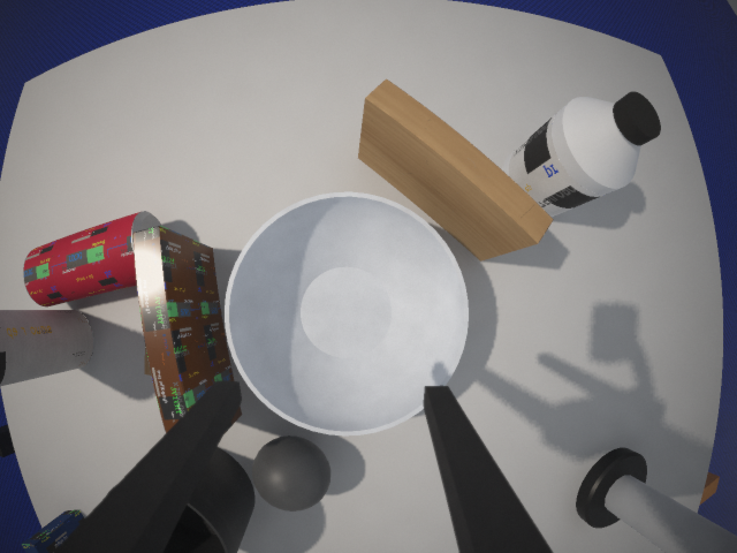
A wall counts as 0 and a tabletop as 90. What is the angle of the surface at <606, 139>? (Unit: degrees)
About 37°.
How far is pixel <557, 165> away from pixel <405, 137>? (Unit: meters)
About 0.102 meters.
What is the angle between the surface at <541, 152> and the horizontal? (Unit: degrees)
About 90°.
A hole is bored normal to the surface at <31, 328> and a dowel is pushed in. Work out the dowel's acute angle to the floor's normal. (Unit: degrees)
About 90°.
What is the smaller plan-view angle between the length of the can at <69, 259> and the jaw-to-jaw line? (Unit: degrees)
About 11°.
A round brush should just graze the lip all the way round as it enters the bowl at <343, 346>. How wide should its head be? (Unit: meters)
About 0.141 meters.
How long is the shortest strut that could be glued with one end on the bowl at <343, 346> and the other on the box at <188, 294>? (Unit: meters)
About 0.021 meters.
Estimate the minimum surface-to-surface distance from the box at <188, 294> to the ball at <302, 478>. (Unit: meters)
About 0.026 meters.
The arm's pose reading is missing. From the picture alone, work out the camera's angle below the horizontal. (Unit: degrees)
About 84°.
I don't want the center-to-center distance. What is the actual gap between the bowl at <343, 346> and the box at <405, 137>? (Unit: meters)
About 0.024 meters.
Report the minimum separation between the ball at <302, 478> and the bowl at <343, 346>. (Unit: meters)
About 0.027 meters.
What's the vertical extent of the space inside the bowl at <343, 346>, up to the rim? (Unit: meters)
About 0.053 meters.
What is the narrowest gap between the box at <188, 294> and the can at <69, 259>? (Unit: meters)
About 0.018 meters.
